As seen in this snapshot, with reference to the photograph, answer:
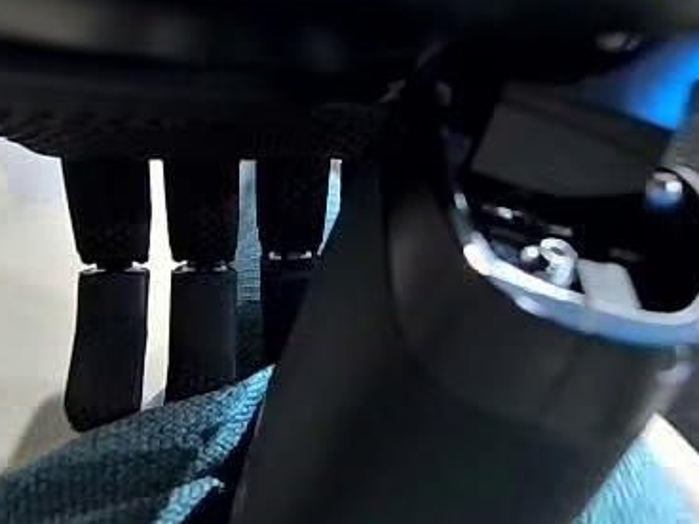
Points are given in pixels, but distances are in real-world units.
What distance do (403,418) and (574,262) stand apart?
25 mm

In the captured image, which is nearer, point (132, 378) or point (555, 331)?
point (555, 331)

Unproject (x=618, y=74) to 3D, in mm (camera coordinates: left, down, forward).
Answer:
(-28, -20, 63)

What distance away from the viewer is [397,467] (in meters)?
0.072

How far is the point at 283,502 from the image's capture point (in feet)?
0.277

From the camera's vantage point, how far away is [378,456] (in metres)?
0.073

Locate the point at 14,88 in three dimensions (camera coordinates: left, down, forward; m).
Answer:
(0.038, -0.019, 0.059)

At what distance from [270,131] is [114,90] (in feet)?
0.071

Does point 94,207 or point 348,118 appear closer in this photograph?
point 348,118

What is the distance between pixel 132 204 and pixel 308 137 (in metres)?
0.066

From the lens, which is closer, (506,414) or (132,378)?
(506,414)

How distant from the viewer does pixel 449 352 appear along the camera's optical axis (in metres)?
0.064

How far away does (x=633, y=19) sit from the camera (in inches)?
2.41

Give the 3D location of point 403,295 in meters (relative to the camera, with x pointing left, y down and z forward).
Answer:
(-0.006, 0.004, 0.065)

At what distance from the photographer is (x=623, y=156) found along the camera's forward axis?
6.6 cm

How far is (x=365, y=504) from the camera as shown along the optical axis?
7.6 cm

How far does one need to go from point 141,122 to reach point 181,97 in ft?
0.034

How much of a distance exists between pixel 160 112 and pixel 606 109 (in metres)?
0.050

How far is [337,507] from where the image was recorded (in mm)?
79

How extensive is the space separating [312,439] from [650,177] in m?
0.052

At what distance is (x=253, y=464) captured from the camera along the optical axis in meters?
0.090
